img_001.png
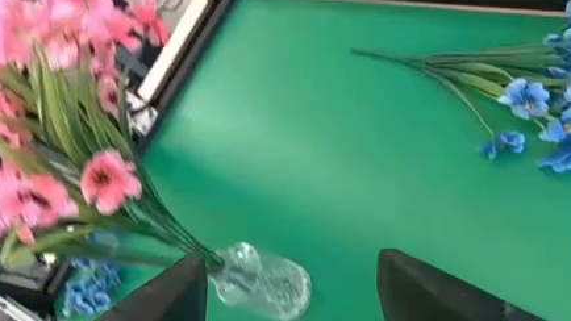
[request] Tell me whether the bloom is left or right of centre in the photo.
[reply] left
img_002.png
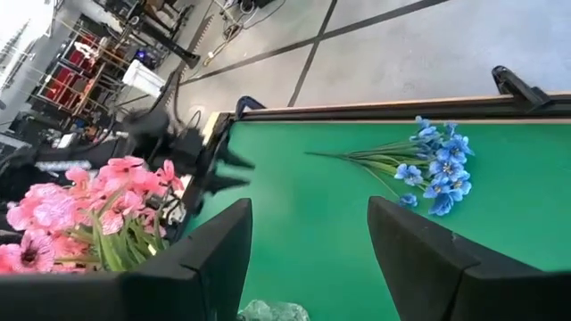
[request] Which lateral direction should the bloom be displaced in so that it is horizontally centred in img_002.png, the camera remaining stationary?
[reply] left
